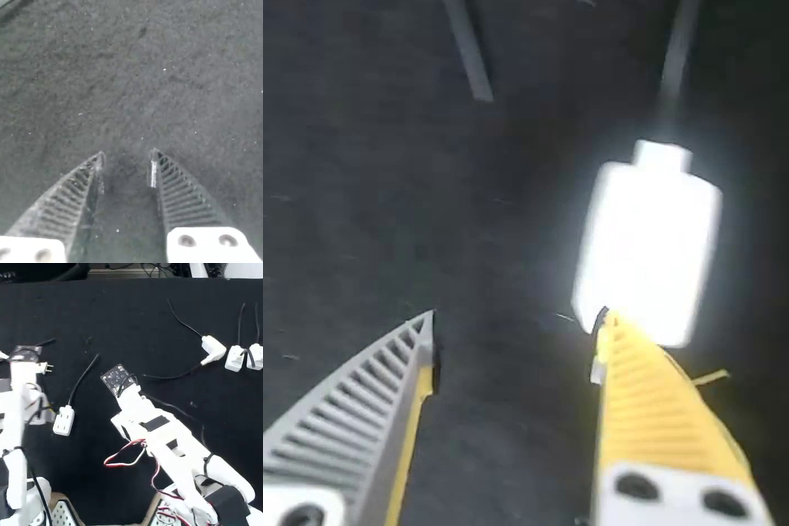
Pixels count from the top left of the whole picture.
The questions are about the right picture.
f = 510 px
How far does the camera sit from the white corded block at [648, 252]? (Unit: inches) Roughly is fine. About 6 inches.
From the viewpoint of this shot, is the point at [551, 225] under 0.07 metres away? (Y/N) N.
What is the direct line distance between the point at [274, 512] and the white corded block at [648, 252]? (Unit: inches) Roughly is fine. About 4 inches.
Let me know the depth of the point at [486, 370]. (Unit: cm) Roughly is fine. About 18 centimetres.
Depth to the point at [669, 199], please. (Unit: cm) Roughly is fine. About 14 centimetres.
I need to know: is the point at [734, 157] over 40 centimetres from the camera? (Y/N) N.
